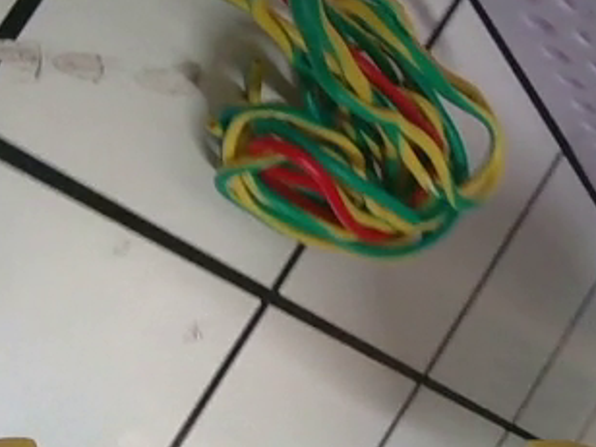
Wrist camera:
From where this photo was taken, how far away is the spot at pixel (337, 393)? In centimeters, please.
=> 24.6 cm
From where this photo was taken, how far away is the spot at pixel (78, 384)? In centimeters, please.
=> 17.1 cm
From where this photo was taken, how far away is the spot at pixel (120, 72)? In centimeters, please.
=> 14.7 cm
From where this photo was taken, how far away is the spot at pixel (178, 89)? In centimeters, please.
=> 15.7 cm
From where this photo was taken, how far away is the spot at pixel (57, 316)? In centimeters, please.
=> 16.0 cm
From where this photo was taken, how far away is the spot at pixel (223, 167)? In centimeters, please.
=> 15.8 cm
